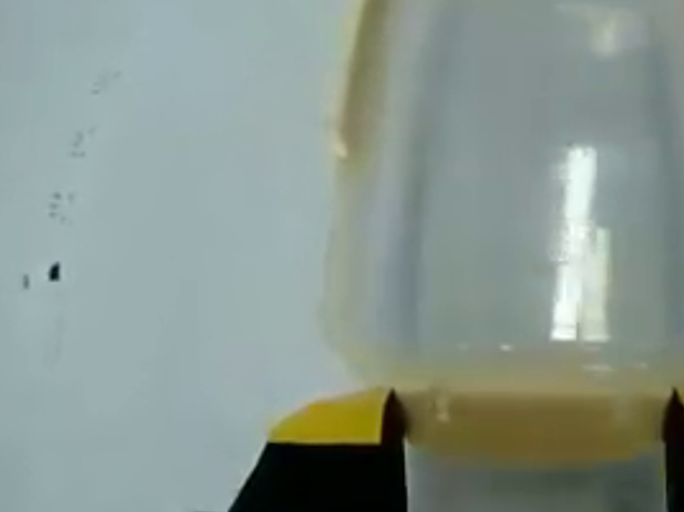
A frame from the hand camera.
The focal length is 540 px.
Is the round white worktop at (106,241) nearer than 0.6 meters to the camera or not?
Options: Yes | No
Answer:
Yes
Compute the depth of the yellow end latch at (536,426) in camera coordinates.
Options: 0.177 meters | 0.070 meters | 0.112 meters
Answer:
0.112 meters
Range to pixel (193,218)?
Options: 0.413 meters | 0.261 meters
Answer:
0.261 meters
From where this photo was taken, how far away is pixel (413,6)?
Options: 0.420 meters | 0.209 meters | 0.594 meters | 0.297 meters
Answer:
0.209 meters
